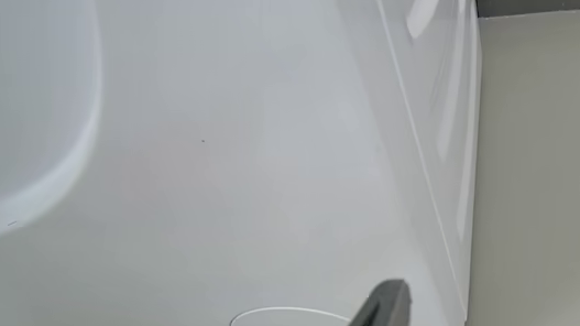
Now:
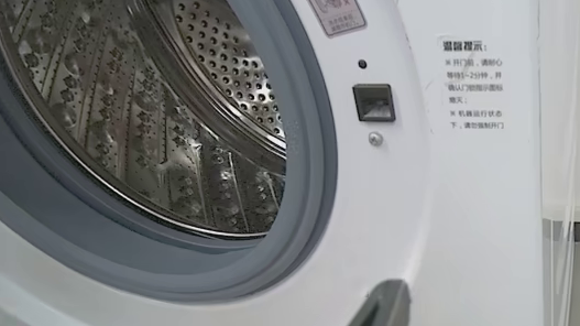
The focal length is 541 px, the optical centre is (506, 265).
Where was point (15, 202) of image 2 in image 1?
out of view
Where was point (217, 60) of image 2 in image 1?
out of view
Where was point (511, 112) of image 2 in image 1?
out of view
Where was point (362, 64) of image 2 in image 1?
out of view
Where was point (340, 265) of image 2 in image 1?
[1, 12]
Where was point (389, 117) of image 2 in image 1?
out of view
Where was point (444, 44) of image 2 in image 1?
out of view
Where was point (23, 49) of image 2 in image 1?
out of view
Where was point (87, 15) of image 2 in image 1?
out of view
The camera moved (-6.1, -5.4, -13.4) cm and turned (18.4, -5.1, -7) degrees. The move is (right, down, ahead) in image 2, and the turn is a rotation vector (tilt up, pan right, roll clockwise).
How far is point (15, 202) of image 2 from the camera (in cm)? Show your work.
Same point in image 1: out of view, so can't triangulate
Estimated depth ≈ 42.1 cm
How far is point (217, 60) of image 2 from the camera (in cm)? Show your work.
Same point in image 1: out of view, so can't triangulate
Estimated depth ≈ 72.6 cm
